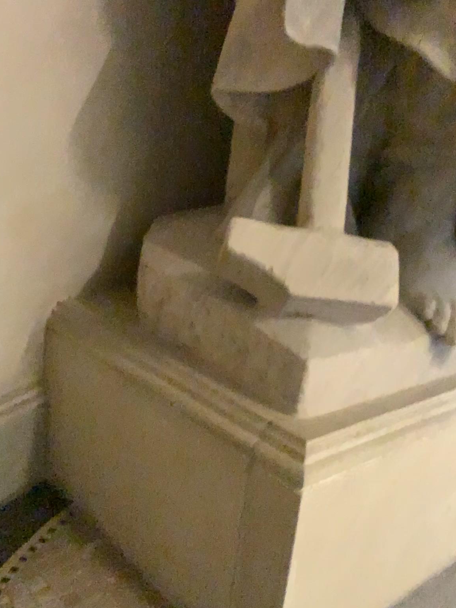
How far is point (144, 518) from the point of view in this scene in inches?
58.8

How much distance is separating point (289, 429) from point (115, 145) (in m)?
1.06

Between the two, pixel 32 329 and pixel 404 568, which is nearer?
pixel 404 568

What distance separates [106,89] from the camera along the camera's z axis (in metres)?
1.78

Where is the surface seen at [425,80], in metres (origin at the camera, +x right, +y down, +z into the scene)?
(0.43, -0.49, 1.38)

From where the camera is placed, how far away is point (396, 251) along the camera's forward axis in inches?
60.5

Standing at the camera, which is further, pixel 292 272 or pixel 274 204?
pixel 274 204

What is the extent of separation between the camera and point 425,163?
1453 millimetres

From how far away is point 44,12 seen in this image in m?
1.53

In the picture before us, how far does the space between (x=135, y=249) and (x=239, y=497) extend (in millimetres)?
1021

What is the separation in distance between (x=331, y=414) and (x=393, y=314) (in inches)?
11.1

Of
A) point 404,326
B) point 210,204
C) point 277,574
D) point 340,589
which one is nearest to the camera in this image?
point 277,574

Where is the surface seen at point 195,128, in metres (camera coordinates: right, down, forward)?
(-0.11, -0.59, 2.12)

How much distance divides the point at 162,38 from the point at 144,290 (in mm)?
815

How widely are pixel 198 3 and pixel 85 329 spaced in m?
1.09

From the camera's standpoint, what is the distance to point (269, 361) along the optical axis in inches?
50.0

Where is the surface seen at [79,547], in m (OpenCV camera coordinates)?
(-0.37, 0.60, 1.58)

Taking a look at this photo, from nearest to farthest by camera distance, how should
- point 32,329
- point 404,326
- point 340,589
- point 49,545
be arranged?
1. point 340,589
2. point 404,326
3. point 49,545
4. point 32,329

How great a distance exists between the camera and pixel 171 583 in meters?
1.43

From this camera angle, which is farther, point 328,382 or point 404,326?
point 404,326

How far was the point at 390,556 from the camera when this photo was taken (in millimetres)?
1441

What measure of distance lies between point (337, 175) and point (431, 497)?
31.5 inches

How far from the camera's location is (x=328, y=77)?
4.48 ft
